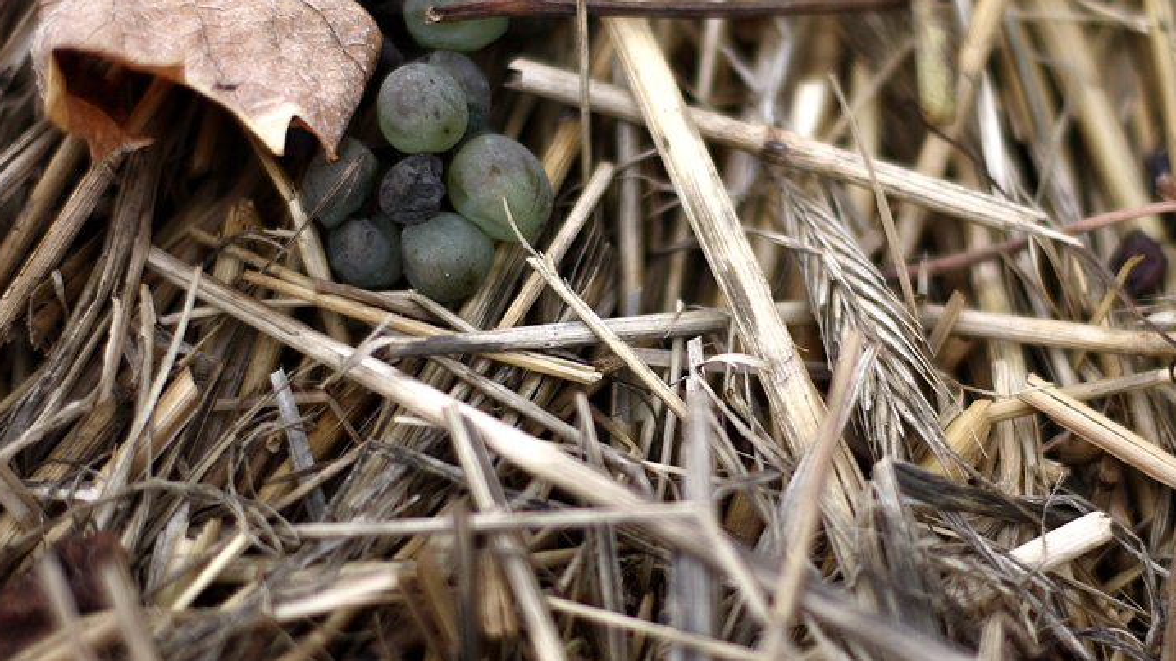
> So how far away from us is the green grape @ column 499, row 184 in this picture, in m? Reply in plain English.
Depth: 0.121 m.
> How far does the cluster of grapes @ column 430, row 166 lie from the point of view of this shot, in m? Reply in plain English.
Its depth is about 0.122 m.
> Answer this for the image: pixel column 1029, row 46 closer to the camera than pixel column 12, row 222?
No
